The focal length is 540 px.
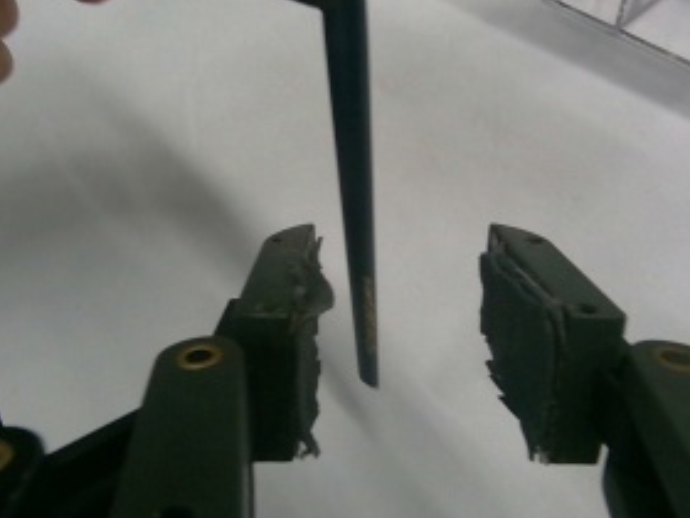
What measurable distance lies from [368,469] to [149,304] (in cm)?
10.1

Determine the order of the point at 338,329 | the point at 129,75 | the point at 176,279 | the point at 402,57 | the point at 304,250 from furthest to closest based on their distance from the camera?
the point at 129,75 → the point at 402,57 → the point at 176,279 → the point at 338,329 → the point at 304,250

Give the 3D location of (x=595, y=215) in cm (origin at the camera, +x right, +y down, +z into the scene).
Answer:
(8.6, -1.5, 18.3)

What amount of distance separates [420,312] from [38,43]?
26.9 centimetres

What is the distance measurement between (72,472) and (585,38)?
24.1 cm

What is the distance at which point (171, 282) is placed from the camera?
0.669ft

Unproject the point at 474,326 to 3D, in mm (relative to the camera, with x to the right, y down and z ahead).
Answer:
(42, 22, 173)

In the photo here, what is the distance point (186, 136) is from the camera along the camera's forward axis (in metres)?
0.24

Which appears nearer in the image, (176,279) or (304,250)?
(304,250)

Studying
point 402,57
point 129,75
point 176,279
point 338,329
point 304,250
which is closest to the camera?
point 304,250

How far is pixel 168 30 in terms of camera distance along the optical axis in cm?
28.2

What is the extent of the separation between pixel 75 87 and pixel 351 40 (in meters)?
0.23

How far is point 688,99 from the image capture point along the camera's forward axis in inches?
7.82

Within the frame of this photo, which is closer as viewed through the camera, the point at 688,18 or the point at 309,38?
the point at 688,18

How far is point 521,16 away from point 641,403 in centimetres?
22.0

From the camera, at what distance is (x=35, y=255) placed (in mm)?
223

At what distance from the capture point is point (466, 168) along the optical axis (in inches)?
8.01

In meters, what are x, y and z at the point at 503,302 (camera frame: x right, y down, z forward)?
(0.027, 0.007, 0.092)

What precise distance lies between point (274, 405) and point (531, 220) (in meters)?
0.14

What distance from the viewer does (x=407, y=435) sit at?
0.16 meters

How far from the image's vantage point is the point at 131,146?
0.24 m

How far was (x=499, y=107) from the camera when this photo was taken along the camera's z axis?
0.706ft
